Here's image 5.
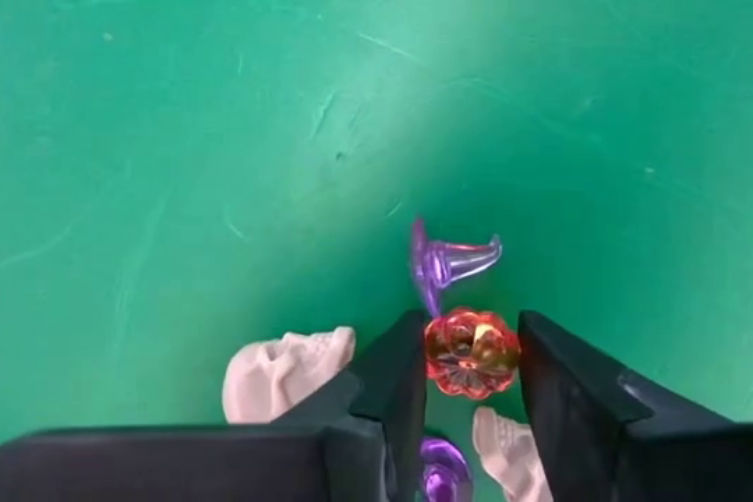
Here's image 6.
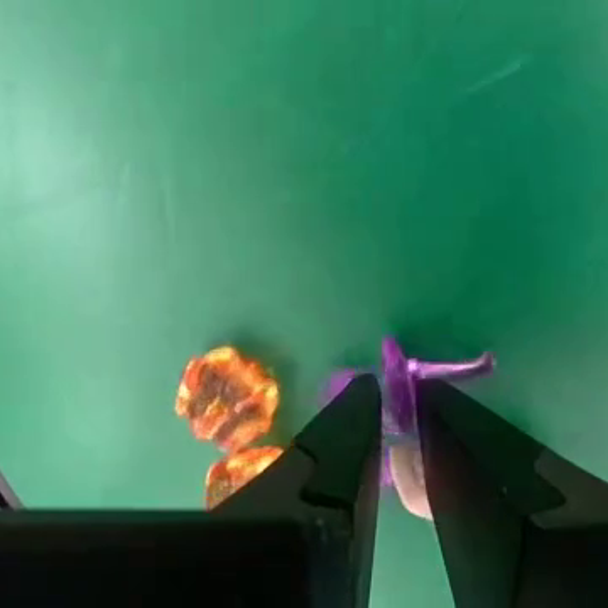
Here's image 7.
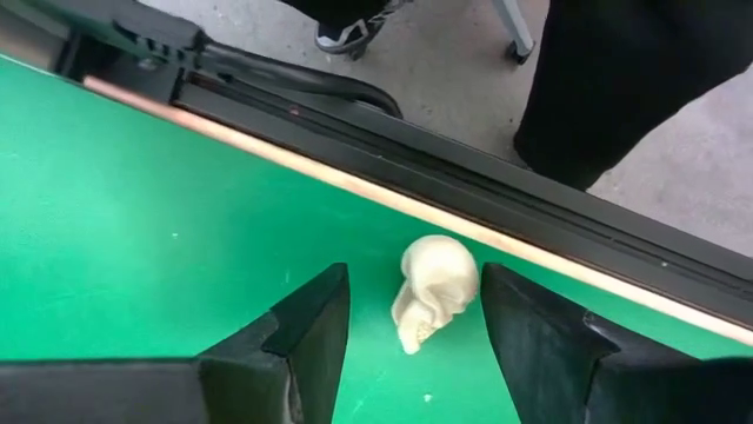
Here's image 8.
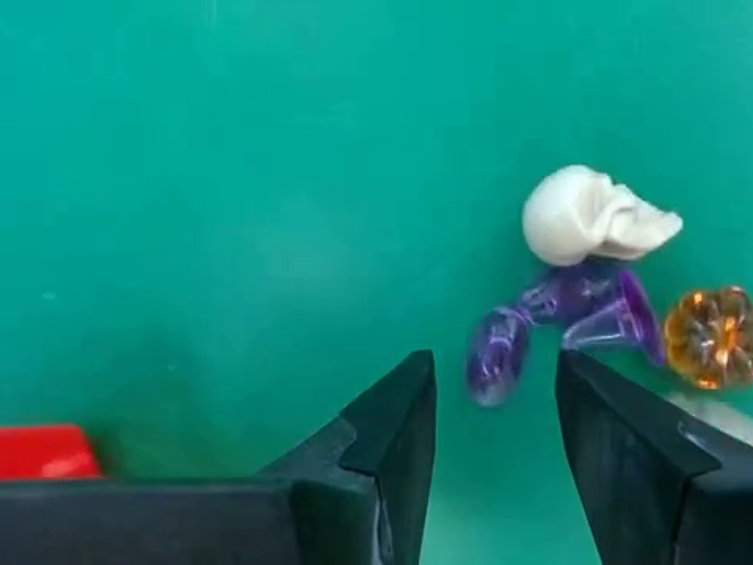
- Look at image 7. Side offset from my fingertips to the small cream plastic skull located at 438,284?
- 5 millimetres right.
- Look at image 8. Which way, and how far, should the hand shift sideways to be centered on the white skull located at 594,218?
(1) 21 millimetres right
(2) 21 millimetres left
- (1)
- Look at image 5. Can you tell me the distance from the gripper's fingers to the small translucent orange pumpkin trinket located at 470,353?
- 12 millimetres.
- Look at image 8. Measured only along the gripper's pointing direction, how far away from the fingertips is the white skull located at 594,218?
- 10 millimetres.
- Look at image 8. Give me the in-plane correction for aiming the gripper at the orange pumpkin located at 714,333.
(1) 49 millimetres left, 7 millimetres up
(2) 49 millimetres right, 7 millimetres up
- (2)
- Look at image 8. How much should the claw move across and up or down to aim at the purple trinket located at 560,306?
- 16 millimetres right, 11 millimetres up.
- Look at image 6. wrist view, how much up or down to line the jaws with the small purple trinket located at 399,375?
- 8 millimetres up.
